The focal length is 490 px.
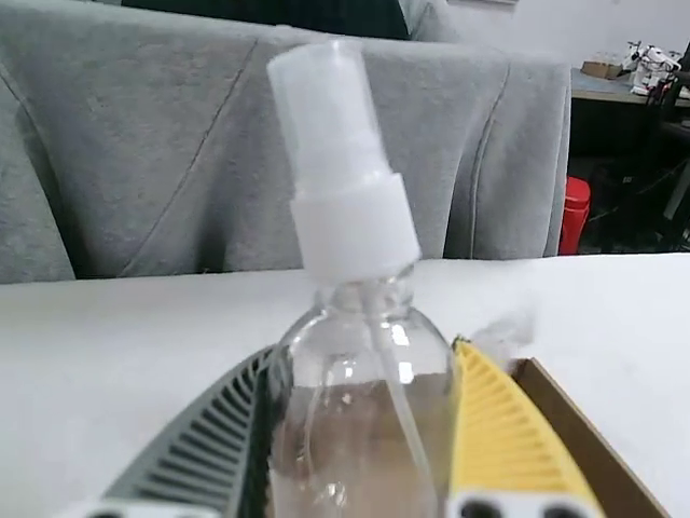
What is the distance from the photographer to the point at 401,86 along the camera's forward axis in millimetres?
343

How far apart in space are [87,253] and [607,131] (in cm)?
176.7

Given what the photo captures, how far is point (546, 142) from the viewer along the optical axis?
410mm

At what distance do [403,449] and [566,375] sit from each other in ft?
0.96

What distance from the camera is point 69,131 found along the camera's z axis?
1.060 feet

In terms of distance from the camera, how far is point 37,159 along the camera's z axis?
1.079 ft

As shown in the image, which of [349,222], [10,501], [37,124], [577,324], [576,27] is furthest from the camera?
[576,27]

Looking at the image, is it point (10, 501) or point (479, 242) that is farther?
point (479, 242)

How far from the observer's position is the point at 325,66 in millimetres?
82

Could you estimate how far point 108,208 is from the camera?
35.3 centimetres

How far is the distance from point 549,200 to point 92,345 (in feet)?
1.26

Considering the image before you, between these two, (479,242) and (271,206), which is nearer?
(271,206)

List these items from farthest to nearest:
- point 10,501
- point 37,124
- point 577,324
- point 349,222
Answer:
point 577,324 > point 37,124 > point 10,501 > point 349,222

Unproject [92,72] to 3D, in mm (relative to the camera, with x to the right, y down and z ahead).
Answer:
(-159, -117, 305)

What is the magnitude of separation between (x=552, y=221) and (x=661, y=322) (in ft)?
0.41

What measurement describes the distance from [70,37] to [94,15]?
0.02m

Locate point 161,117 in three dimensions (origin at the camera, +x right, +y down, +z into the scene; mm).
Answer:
(-123, -95, 325)

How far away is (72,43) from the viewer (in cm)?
29.7

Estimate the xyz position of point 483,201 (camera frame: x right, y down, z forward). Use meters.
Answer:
(0.124, -0.053, 0.442)

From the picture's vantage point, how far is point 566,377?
34.1 cm

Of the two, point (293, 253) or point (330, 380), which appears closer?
point (330, 380)

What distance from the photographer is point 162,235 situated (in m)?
0.37

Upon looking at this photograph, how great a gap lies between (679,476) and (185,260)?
0.36 meters
